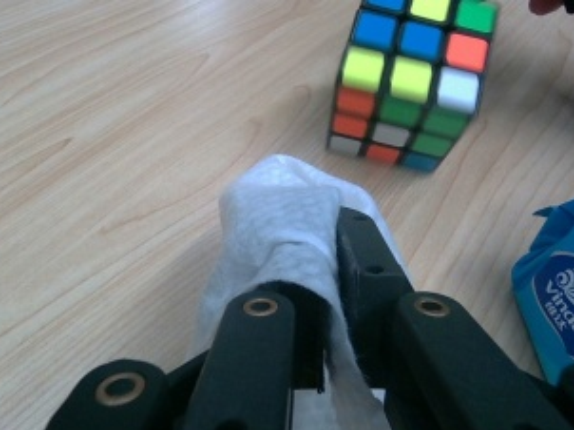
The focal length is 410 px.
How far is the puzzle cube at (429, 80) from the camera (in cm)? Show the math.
Physical size: about 5.7 cm
Edges: (342, 62), (480, 91)
Apparent size = sqrt((480 - 342)^2 + (91 - 62)^2) = 141 px
Distance from the camera = focal length * physical size / apparent size = 410 * 5.7 / 141 = 16.6 cm
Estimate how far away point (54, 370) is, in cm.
14.3
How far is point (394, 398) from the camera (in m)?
0.075
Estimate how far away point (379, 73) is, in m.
0.169
